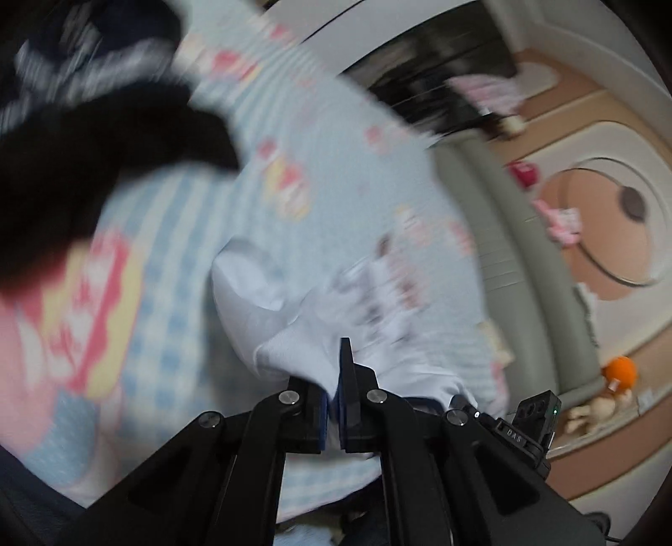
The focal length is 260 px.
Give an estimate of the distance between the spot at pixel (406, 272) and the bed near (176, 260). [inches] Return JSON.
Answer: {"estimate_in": 18.5}
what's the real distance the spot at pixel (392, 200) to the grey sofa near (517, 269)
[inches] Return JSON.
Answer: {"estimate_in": 23.7}
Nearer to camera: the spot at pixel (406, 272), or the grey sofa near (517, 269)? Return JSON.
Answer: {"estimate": "spot at pixel (406, 272)"}
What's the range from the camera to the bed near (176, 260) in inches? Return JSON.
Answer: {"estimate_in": 7.3}
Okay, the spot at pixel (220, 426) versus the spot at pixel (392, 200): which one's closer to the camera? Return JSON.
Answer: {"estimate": "spot at pixel (220, 426)"}
